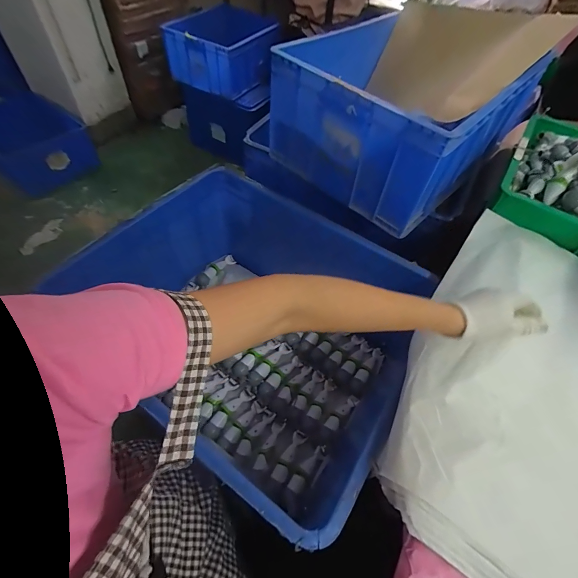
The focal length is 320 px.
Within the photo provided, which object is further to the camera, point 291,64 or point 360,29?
point 360,29

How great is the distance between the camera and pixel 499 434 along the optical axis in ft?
1.28

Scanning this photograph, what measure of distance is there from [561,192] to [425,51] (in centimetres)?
52.4

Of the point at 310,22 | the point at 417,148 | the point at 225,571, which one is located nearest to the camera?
the point at 225,571

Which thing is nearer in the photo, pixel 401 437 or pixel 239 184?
pixel 401 437

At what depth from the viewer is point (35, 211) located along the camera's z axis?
1.53m

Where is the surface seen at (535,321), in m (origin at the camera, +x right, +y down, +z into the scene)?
(0.313, 0.041, 0.408)

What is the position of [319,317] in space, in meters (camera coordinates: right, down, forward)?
(0.034, 0.031, 0.357)

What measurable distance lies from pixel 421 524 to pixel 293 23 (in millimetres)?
1790

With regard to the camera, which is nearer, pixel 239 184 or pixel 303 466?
pixel 303 466

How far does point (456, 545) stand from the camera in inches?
12.75

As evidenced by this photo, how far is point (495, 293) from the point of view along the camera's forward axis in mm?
418

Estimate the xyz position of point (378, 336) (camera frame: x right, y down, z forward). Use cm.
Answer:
(23.5, 12.4, 84.0)

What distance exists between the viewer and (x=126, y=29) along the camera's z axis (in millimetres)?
1611

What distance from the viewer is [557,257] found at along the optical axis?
1.877ft

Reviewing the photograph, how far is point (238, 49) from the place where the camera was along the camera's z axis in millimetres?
1545

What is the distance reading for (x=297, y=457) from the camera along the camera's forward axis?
0.68 metres

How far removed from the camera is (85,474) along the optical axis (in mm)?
199

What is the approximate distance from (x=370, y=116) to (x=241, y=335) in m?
0.46

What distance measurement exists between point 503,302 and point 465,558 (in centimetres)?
28.5

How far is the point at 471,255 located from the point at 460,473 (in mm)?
381

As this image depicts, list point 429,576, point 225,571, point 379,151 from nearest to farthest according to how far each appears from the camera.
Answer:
1. point 429,576
2. point 225,571
3. point 379,151

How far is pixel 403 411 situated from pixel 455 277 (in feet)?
0.91
